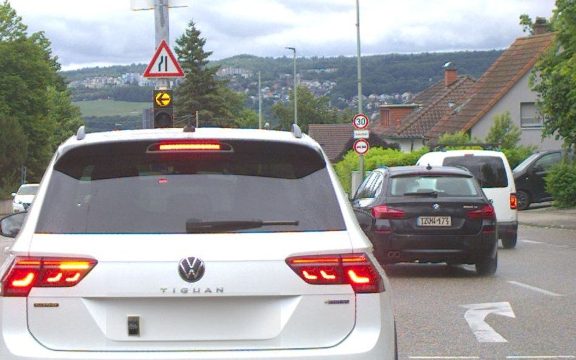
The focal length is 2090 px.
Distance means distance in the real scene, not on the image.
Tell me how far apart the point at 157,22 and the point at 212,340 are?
32388 millimetres

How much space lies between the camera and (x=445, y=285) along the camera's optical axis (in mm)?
25592

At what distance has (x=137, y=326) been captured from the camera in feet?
28.3

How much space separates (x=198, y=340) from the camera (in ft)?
28.2

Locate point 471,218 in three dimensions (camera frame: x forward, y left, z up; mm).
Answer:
(26805, -2353, -489)

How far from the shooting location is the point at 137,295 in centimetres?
857

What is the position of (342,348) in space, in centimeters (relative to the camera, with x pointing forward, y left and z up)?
(869, -23, -69)

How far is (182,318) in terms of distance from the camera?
8590 millimetres

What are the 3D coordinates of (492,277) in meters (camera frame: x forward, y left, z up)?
(27.37, -2.66, -1.27)

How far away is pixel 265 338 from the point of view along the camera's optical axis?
8644mm

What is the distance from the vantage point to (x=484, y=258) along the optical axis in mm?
26904

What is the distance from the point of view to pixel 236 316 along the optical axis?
8623 mm

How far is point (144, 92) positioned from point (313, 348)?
3208 centimetres

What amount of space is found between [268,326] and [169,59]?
32.1 meters

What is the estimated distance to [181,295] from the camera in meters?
8.56
